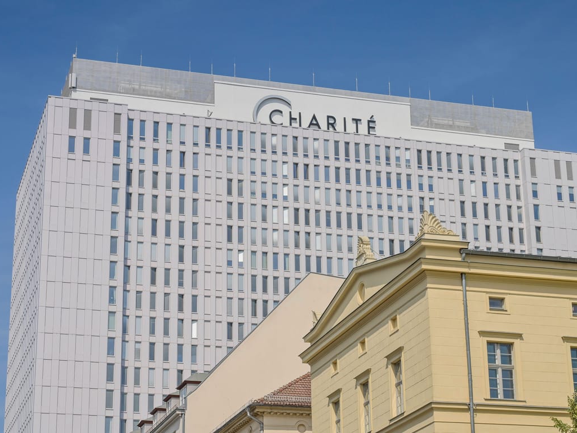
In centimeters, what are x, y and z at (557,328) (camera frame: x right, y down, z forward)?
(945, 395, 4071)

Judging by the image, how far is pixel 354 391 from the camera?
4573 cm

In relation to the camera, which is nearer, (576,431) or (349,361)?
(576,431)

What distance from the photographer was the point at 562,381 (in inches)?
1568

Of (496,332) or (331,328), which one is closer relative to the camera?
(496,332)

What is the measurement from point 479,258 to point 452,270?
1227mm

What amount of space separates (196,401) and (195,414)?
715mm

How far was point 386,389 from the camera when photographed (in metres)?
42.5

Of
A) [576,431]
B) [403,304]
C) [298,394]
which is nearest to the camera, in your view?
[576,431]

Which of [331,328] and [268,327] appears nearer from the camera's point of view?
[331,328]

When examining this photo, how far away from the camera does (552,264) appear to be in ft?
135

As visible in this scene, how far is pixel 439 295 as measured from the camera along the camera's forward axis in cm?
3965

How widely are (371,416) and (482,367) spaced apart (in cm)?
644

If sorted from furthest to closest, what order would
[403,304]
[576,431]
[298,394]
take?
[298,394], [403,304], [576,431]

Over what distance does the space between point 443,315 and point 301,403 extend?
16723 millimetres

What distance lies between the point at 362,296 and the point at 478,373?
7.90 m

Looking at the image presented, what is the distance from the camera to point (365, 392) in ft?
148

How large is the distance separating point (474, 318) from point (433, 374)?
8.91 feet

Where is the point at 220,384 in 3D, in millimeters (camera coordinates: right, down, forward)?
(-3796, 9329, 64404)

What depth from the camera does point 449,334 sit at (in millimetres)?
39180

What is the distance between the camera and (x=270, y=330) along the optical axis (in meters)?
64.0

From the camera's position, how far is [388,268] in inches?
1724

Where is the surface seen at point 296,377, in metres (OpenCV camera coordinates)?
(0.41, 8.70, 62.78)
